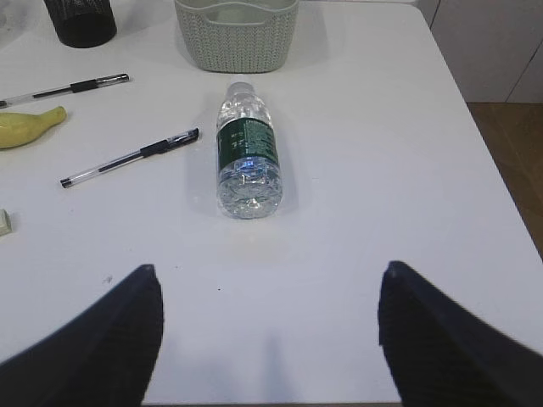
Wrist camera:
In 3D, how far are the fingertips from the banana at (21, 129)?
41.8 cm
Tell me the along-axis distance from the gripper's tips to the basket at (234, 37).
42.6 cm
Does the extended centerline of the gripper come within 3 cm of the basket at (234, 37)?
No
